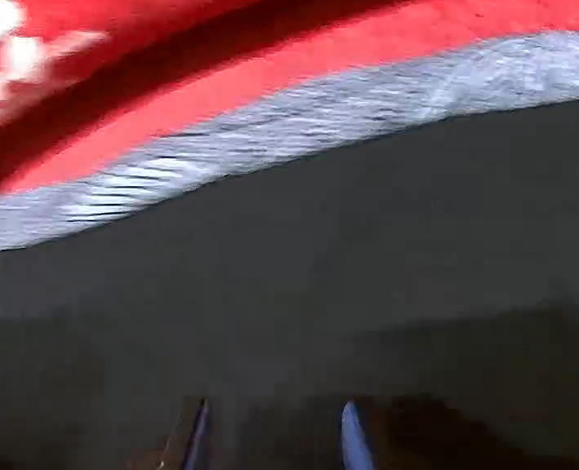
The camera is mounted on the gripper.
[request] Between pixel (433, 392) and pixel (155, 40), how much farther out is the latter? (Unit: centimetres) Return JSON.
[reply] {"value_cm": 5.3}
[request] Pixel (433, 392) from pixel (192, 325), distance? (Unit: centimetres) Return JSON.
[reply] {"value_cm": 8.9}
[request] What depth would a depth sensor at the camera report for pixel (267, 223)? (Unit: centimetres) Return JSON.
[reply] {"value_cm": 18.2}
